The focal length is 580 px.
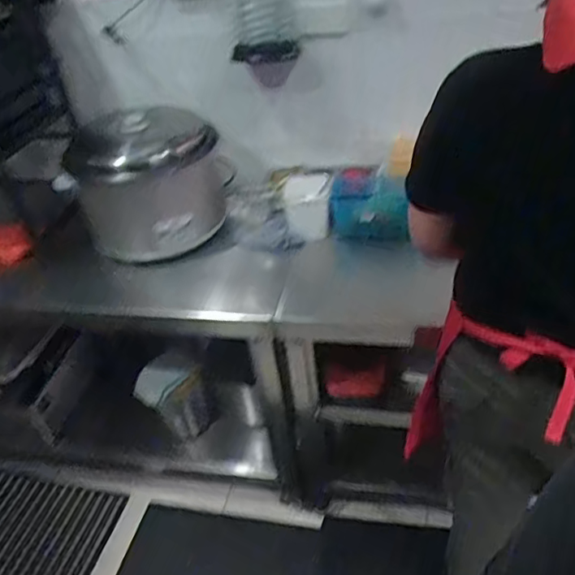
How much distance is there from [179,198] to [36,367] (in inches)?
30.53

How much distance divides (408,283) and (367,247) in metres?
0.17

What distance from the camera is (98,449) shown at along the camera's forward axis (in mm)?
1908

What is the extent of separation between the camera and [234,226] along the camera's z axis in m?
1.70

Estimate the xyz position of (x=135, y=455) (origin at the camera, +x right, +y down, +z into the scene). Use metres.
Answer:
(-0.502, 0.552, 1.904)

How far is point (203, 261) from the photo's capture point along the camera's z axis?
150.9 centimetres

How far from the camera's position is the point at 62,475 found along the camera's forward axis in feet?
6.37

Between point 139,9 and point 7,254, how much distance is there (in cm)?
77.4

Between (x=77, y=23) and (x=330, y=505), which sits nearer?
(x=77, y=23)

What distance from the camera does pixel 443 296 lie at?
160.1 cm

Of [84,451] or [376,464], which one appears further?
[84,451]

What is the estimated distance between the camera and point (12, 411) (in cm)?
187.7

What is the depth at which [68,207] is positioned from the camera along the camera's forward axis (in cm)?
145.8

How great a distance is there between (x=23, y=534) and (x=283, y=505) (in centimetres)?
85.4

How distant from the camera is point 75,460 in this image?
77.09 inches

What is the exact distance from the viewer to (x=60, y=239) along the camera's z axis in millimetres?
1537

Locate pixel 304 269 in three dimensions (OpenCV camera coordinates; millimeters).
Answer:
(45, -49, 1550)

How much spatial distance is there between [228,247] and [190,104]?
0.56 m

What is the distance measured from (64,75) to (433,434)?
1.43 m

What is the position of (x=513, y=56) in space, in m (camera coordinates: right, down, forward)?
(0.232, -0.237, 0.592)

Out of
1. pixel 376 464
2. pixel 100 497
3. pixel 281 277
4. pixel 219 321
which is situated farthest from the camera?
pixel 100 497

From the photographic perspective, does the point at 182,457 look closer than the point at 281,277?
No

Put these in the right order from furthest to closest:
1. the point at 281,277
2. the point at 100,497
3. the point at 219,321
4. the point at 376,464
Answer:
the point at 100,497, the point at 376,464, the point at 281,277, the point at 219,321
